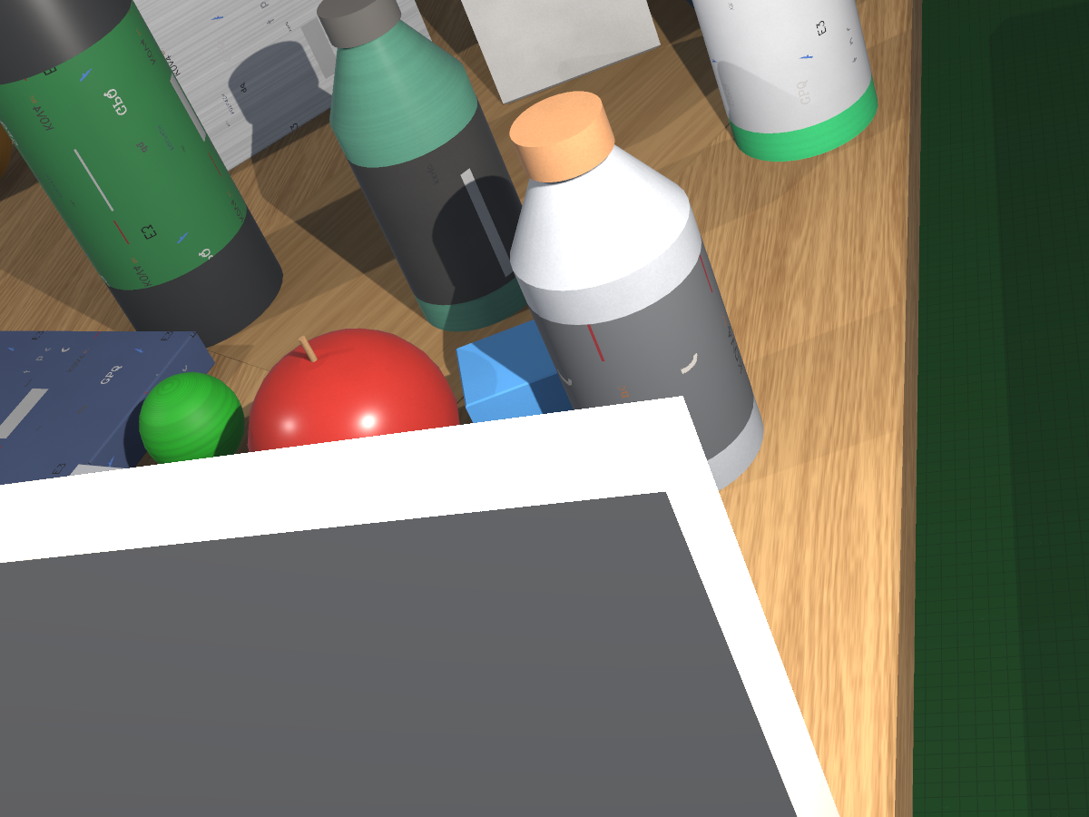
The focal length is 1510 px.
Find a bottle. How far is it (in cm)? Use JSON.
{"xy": [425, 163], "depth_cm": 59.4}
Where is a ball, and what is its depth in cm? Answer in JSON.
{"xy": [191, 418], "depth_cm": 60.5}
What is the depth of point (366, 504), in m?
0.232
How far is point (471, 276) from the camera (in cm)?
62.8
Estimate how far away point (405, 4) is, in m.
0.860
